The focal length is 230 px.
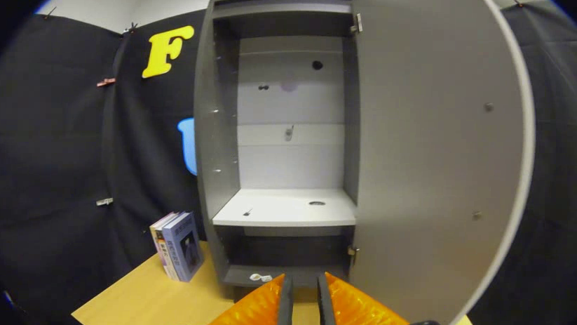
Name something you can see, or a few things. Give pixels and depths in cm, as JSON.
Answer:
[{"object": "wooden table", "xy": [151, 317], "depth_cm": 39.8}, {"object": "grey shoe cabinet", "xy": [214, 128], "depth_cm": 51.6}, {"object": "pale shelf", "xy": [284, 206], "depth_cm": 57.4}]

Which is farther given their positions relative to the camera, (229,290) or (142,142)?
(142,142)

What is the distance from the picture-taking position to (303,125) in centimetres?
72.6

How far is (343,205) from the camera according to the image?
0.573 metres

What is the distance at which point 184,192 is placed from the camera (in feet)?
2.933

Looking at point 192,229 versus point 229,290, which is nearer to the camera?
point 229,290

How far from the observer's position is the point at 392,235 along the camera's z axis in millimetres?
312

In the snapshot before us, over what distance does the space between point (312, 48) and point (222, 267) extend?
78.1 centimetres

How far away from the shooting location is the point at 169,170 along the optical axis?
88.2 cm

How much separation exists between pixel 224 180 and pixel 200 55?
363 mm

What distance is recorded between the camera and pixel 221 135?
569mm

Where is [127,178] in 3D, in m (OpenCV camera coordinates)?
(-0.744, 0.067, 0.868)

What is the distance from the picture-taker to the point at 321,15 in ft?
1.443

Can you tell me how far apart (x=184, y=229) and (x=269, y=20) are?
0.718 metres

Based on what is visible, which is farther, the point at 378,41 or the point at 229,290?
the point at 229,290

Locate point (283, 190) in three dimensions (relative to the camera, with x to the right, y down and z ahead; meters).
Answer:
(-0.016, 0.102, 0.729)

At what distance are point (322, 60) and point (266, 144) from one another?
37.2 cm

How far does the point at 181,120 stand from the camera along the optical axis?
86.6 cm
